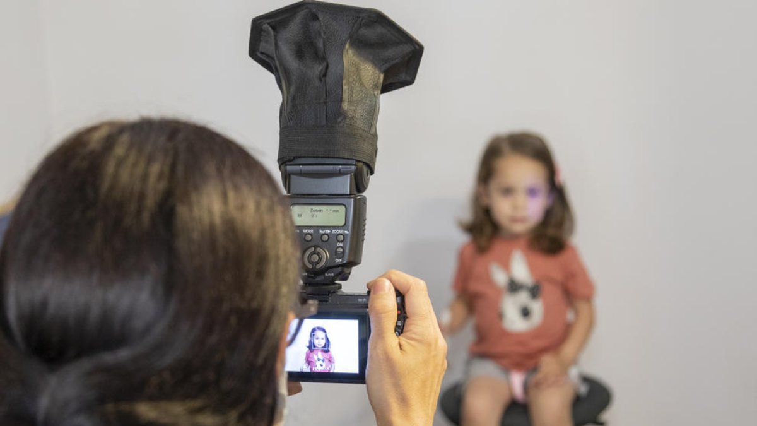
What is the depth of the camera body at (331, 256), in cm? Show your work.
Endpoints: (326, 157), (326, 382)
Actual size ≈ 27.4 cm
Apparent size = 382 - 157 = 225 px
Focal length ≈ 690 px
Depth = focal length · actual size / apparent size = 690 · 27.4 / 225 = 84.0 cm
